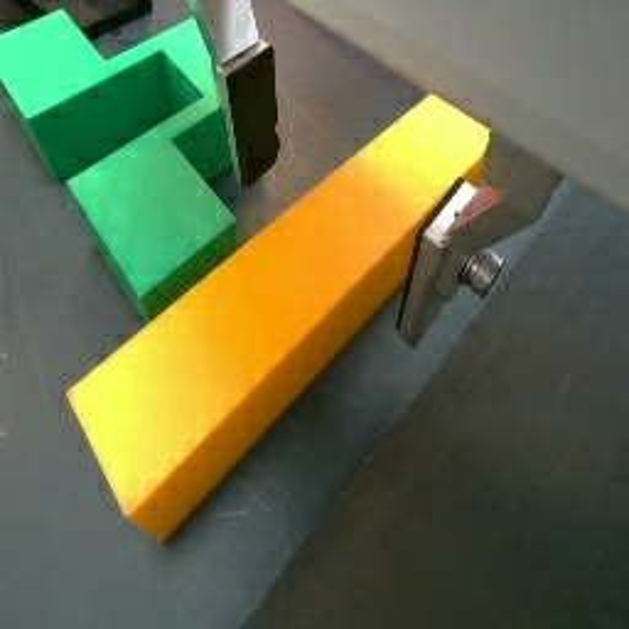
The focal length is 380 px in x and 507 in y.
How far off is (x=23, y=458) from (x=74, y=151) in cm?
12.0

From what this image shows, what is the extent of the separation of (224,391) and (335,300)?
0.045 m

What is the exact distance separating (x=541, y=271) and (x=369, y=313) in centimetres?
7.7

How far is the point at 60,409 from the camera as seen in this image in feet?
0.500

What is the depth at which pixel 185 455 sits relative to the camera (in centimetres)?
11.2

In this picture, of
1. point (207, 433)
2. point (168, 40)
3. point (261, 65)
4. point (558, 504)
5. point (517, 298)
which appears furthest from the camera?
point (168, 40)

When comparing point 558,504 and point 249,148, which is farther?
point 249,148

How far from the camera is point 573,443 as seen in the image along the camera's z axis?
10.2 centimetres

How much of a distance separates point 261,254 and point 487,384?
89mm

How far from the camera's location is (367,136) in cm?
23.3

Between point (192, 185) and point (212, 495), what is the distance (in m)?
0.096

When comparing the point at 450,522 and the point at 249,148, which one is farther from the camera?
the point at 249,148

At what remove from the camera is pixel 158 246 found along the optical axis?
0.151 meters

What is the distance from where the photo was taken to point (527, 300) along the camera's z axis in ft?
0.519

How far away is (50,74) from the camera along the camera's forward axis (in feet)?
0.630

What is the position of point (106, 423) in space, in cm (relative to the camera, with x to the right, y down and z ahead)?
(-6.1, 2.5, 11.5)

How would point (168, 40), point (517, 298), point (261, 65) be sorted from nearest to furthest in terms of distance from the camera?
1. point (261, 65)
2. point (517, 298)
3. point (168, 40)

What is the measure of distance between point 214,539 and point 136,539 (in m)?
0.028

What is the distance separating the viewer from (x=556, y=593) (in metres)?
0.080

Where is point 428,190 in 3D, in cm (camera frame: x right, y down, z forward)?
(5.2, -4.0, 16.4)

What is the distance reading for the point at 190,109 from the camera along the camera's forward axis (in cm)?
18.7

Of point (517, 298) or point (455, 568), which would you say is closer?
point (455, 568)

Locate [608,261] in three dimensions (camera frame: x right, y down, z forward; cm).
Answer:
(11.7, -1.5, 14.8)
